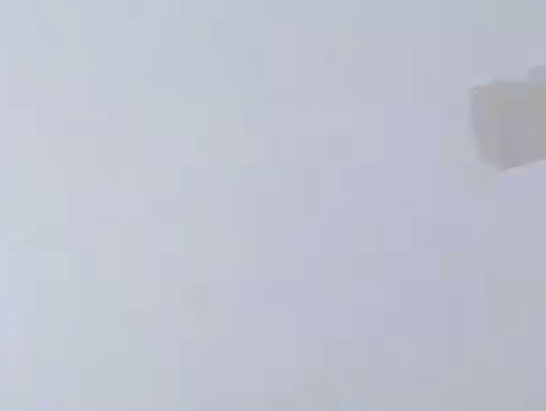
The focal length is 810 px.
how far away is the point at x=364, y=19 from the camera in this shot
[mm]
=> 545 millimeters
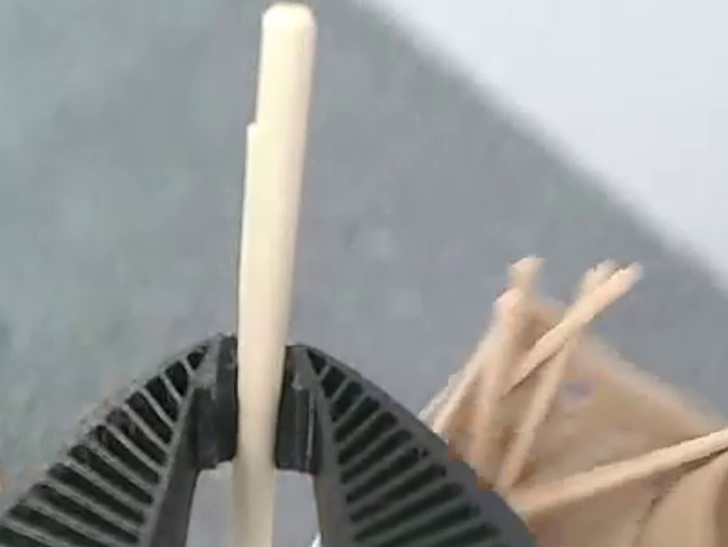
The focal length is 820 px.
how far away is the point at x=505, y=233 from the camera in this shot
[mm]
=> 498 millimeters
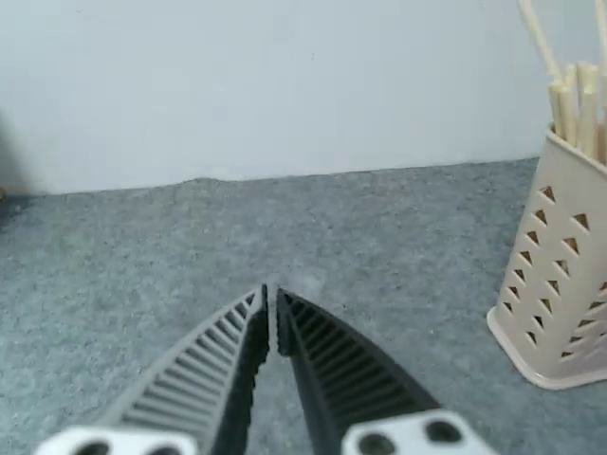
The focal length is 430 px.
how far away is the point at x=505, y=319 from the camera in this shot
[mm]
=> 307 millimeters
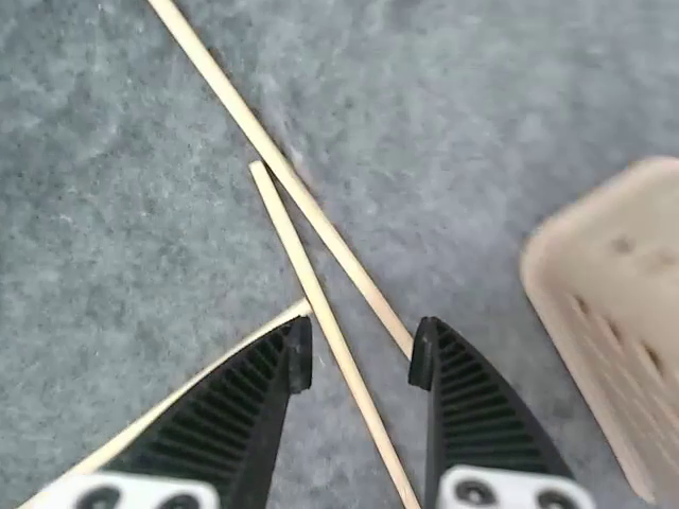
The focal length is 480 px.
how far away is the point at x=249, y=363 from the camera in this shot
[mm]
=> 111 millimeters
